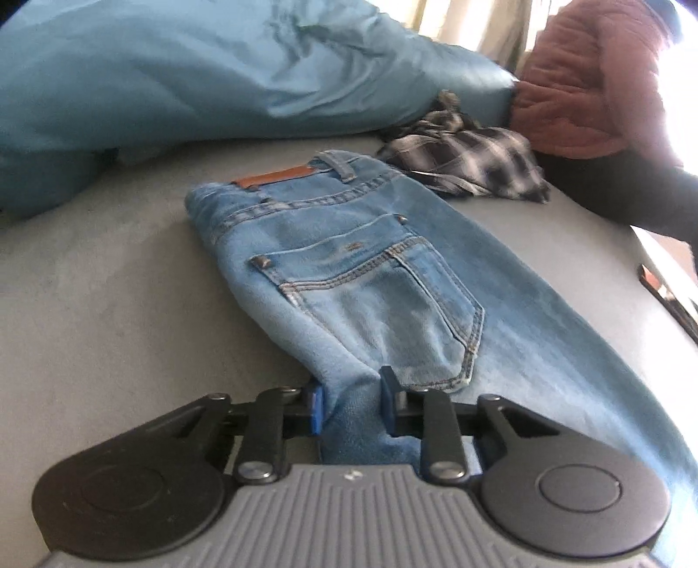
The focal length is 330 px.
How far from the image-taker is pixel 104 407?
0.434ft

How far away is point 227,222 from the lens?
0.186 m

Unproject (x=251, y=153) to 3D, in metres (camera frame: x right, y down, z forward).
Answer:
(-0.118, -0.165, 0.331)

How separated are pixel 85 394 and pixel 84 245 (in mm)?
140

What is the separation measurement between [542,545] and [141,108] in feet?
1.156

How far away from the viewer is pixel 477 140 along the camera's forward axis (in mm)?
345

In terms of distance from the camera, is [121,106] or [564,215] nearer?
[121,106]

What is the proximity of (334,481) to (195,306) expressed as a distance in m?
0.167

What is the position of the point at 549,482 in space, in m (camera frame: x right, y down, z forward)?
(0.040, 0.037, 0.051)

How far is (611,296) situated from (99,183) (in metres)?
0.587

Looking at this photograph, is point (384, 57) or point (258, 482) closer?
point (258, 482)

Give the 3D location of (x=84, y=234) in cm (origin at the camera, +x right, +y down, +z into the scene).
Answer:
(-23.7, -5.7, 21.0)

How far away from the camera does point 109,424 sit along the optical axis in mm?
128

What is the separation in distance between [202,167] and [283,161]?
89 mm

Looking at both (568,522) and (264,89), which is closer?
(568,522)

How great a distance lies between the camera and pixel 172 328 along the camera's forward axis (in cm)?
17.6

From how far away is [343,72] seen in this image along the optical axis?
1.096ft

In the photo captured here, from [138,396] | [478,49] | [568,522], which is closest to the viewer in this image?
[568,522]

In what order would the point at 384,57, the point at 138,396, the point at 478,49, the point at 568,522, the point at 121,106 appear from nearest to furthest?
1. the point at 568,522
2. the point at 138,396
3. the point at 121,106
4. the point at 384,57
5. the point at 478,49

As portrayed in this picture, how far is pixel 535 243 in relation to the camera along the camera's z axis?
0.325 m

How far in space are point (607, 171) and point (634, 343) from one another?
330 millimetres

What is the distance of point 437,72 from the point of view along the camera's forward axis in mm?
420

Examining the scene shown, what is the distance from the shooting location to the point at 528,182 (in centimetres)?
36.3
